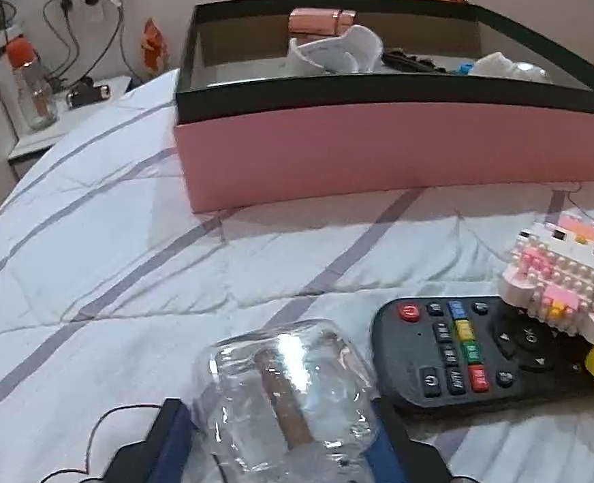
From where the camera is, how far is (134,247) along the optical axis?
172 mm

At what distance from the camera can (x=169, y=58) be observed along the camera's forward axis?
1.14 meters

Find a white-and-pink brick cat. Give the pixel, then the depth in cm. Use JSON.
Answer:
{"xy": [563, 281], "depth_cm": 11.1}

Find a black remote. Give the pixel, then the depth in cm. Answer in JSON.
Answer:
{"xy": [459, 356], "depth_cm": 12.0}

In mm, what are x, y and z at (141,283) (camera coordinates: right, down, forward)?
(-61, 16, 156)

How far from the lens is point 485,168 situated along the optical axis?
203 millimetres

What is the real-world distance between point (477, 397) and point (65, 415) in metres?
0.13

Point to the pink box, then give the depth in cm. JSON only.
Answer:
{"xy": [406, 152], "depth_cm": 19.1}

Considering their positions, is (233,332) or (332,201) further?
(332,201)

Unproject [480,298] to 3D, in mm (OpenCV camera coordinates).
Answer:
(65, 18, 138)

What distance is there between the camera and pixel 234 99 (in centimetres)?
16.4

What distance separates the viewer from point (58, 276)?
16.0cm

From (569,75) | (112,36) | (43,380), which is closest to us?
(43,380)

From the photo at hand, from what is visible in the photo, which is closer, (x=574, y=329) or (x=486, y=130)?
(x=574, y=329)

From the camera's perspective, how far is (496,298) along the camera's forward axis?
0.450 ft

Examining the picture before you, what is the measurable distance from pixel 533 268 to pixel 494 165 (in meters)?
0.10

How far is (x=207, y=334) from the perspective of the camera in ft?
0.45

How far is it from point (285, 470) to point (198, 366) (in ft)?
0.15

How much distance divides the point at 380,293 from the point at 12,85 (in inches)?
44.87

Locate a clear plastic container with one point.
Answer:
(283, 397)

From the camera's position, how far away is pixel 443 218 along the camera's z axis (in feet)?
0.61
